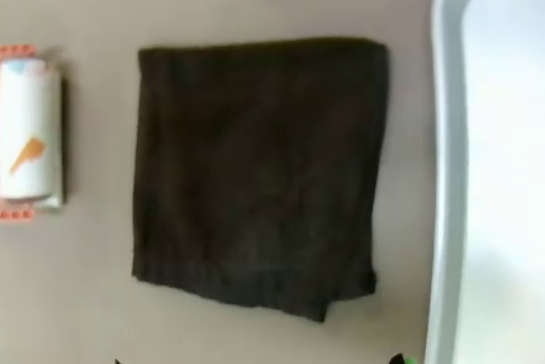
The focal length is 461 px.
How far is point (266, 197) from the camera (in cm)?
28.0
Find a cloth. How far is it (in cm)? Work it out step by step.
Pixel: (256, 170)
Edge pixels: (255, 306), (265, 42)
Span in pixels = sqrt((265 - 255)^2 + (306 - 42)^2) = 264 px
Actual span: about 16.8 cm
Depth = focal length * actual span / span in pixels = 461 * 16.8 / 264 = 29.3 cm
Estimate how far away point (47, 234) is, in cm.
37.7
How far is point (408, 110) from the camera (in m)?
0.246
